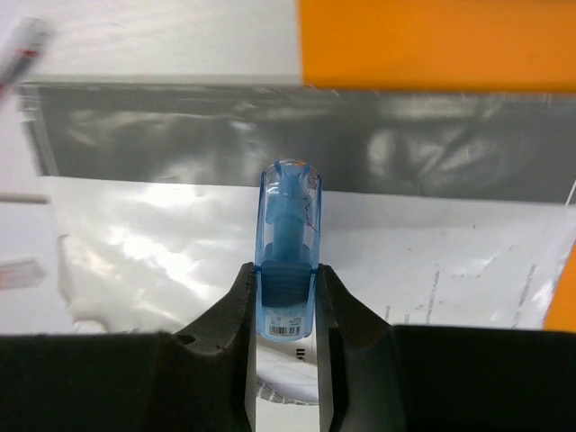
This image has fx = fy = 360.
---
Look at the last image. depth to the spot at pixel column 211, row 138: 159 millimetres
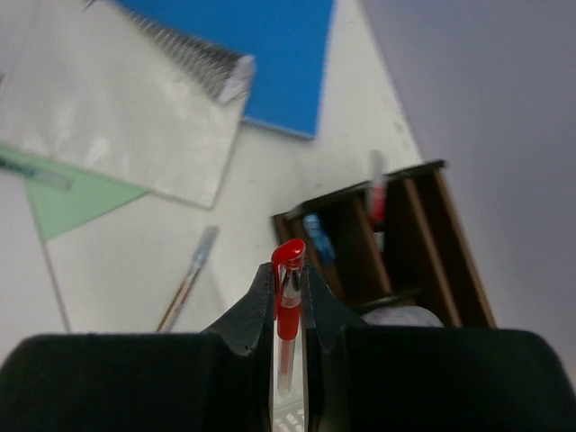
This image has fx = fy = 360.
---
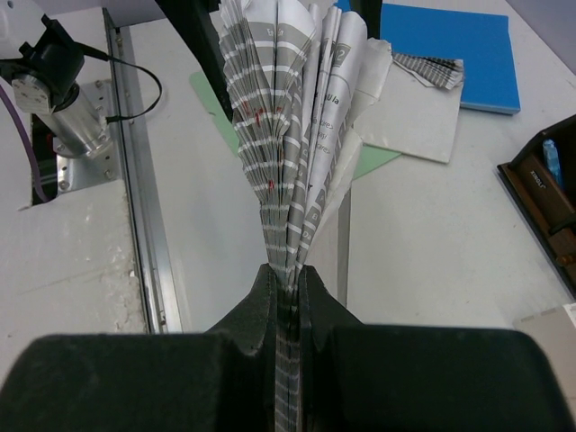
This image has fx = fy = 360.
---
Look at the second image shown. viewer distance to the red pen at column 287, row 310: 140 millimetres
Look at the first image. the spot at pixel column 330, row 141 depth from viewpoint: 152 millimetres
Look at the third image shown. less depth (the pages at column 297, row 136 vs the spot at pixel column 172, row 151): the pages at column 297, row 136
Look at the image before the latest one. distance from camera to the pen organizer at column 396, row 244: 342 millimetres
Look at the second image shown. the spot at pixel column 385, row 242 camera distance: 355 millimetres
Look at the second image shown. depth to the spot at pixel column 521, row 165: 363 millimetres
